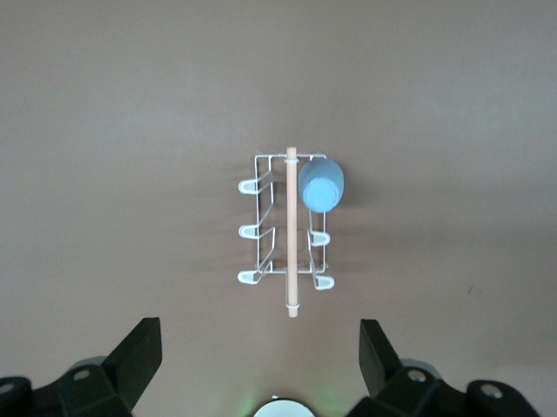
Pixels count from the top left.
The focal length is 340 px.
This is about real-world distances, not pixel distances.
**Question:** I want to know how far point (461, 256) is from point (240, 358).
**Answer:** It's about 50.0 centimeters.

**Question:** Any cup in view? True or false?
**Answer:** true

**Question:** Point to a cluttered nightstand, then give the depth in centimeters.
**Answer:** No cluttered nightstand in view, so I can't say.

